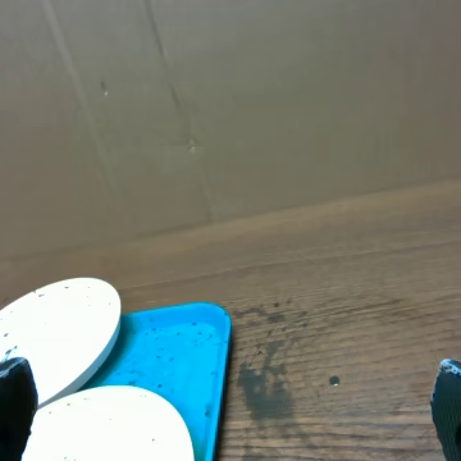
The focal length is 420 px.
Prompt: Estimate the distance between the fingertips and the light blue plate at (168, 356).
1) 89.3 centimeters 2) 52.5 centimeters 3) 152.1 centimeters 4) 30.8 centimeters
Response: 4

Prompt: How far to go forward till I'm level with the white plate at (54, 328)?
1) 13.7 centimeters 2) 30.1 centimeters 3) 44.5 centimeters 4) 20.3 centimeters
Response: 2

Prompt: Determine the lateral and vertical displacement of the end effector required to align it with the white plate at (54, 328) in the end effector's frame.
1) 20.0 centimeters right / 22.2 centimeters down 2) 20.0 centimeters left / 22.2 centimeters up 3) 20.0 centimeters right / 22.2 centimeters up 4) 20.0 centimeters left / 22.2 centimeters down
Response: 4

